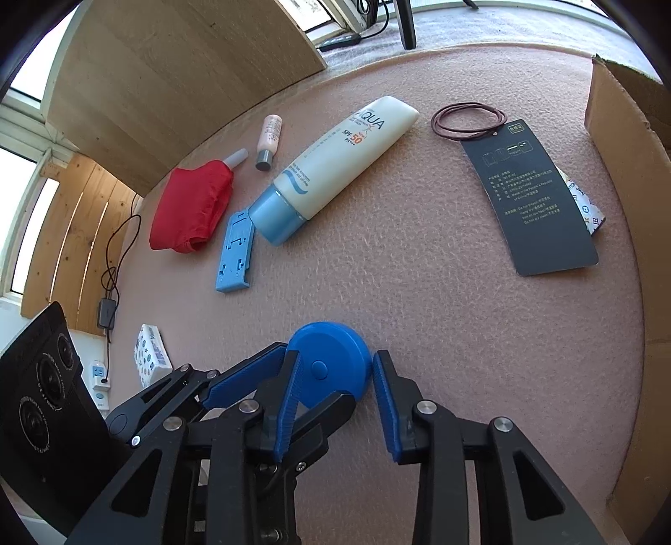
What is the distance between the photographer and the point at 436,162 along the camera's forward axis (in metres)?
0.135

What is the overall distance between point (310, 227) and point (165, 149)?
40.5 centimetres

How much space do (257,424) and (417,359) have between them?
8.2 cm

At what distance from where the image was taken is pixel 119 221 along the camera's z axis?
0.468 m

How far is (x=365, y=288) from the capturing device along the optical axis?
0.140 meters

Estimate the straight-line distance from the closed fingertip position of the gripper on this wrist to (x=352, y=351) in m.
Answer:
0.026

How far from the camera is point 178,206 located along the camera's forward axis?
0.714 feet

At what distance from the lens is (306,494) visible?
12.6 centimetres

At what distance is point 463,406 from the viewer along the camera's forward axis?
4.01 inches

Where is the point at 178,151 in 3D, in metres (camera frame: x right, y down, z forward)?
(-0.284, -0.251, 0.351)

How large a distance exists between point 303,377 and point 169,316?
0.711ft

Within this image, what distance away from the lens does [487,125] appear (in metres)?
0.122

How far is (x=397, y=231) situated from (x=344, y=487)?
0.149 m

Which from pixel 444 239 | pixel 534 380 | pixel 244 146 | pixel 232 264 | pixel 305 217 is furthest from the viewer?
pixel 244 146

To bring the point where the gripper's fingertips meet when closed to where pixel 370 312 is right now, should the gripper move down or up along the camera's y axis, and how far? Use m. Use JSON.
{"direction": "up", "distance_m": 0.025}

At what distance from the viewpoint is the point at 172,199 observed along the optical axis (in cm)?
22.4

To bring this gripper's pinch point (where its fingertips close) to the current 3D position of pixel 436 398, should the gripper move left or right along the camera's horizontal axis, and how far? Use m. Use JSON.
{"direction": "right", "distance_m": 0.046}

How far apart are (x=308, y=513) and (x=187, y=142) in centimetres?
51.1

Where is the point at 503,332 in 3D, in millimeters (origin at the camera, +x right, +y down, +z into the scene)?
(76, 19, 101)

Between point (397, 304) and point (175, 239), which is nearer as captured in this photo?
point (397, 304)

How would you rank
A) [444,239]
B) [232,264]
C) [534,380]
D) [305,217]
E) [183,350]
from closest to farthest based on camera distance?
[534,380]
[444,239]
[305,217]
[232,264]
[183,350]

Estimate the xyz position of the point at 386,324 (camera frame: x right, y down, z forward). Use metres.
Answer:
(0.025, 0.017, 0.130)

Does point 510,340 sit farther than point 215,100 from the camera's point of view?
No

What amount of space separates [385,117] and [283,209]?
0.293 ft

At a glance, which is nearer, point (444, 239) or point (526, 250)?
point (526, 250)

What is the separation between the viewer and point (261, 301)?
0.578 feet

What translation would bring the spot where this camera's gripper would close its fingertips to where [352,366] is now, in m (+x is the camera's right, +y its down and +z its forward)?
(0.006, -0.005, -0.023)
